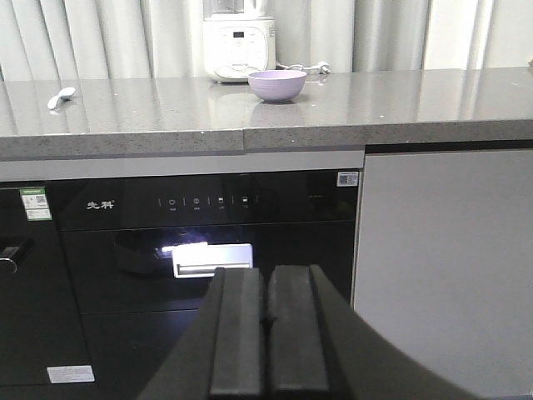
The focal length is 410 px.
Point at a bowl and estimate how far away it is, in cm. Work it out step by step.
Position in the image: (276, 85)
Endpoints: (250, 85), (302, 85)
Size in pixels = 302 − 250 = 52 px
True size ≈ 11.5 cm
Depth = focal length × true size ÷ size in pixels = 410 × 11.5 ÷ 52 = 90.7 cm
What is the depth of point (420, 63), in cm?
134.2
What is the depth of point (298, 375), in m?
0.08
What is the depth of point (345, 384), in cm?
6.7
